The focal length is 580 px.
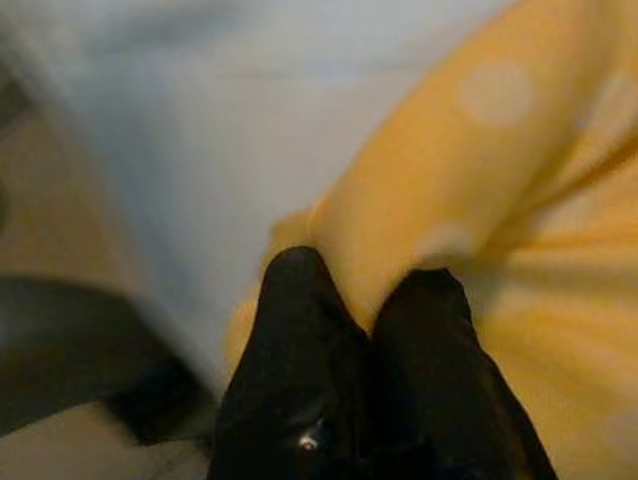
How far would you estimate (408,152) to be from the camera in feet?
0.256

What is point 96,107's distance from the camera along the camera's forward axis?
0.832ft

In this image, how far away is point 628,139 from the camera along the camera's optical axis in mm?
91

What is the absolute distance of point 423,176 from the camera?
0.252 ft

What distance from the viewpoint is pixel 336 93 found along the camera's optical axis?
0.619ft

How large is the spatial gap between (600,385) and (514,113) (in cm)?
4.6

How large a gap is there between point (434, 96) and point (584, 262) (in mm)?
38

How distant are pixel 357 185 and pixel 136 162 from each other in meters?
0.176

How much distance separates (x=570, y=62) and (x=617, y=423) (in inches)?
2.19

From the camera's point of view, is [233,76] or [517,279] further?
[233,76]

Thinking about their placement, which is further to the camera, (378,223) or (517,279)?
(517,279)

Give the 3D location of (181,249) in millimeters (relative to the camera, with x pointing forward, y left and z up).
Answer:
(219, 52, -4)

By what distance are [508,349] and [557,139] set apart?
3.6 cm

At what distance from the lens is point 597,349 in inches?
3.74

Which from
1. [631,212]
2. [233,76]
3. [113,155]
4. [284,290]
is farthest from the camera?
[113,155]

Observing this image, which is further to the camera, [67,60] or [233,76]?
[67,60]

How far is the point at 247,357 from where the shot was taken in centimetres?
6.8

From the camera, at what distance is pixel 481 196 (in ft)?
0.262

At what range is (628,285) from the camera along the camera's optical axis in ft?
0.308

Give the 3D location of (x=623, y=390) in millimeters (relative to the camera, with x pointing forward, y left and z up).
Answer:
(93, -47, -23)

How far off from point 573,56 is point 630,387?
0.168 ft

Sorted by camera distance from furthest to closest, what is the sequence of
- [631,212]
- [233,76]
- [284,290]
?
[233,76] > [631,212] > [284,290]

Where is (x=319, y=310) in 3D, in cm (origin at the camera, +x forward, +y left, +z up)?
(7.0, 0.0, -0.8)
